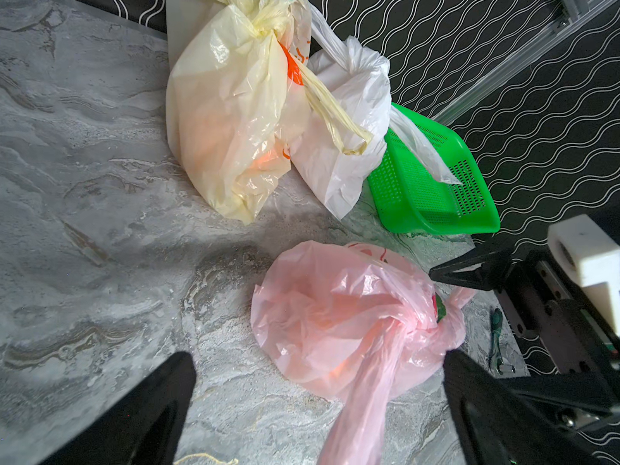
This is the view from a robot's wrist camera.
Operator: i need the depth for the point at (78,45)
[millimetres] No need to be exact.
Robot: 314 mm
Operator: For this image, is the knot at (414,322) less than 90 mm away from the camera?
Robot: No
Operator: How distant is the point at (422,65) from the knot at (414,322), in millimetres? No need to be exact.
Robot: 637 mm
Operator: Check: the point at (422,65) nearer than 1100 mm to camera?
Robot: Yes
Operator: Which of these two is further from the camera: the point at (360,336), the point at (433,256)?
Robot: The point at (433,256)
